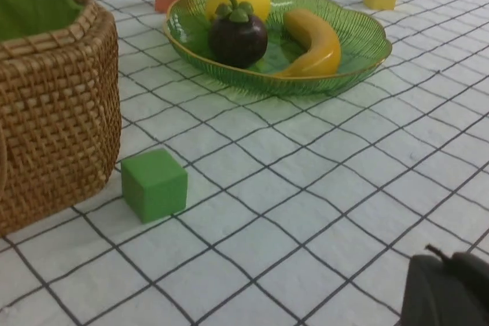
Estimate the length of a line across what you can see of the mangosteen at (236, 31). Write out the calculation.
Physical size ≈ 6.1 cm
Endpoints: (212, 23), (267, 42)
Apparent size = √((267 − 212)² + (42 − 23)²) = 58 px
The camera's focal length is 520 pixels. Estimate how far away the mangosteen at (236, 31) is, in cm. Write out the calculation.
Depth = focal length × physical size / apparent size = 520 × 6.1 / 58 = 54.7 cm
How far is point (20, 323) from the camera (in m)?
0.286
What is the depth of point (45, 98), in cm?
30.8
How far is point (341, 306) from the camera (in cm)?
31.6
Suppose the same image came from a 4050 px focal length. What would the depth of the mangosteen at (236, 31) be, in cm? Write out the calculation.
Depth = focal length × physical size / apparent size = 4050 × 6.1 / 58 = 425.9 cm
